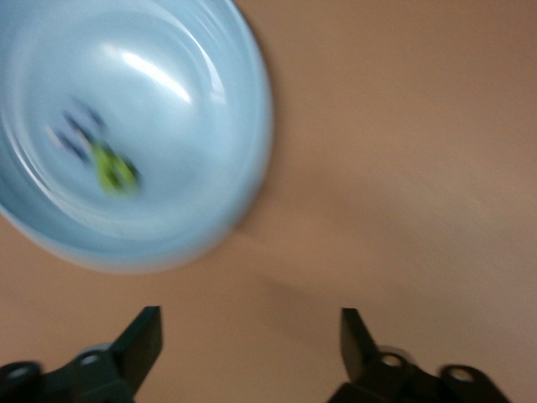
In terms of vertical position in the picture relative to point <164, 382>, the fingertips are further up.
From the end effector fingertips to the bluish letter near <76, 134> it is 17 cm.
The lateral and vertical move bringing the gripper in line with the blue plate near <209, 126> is 3 cm left and 11 cm up.
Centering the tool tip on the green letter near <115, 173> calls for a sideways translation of 10 cm left.
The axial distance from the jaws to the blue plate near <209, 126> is 6 cm.
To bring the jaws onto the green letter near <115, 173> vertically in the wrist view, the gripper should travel 8 cm up.
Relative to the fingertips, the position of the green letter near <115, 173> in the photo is higher.
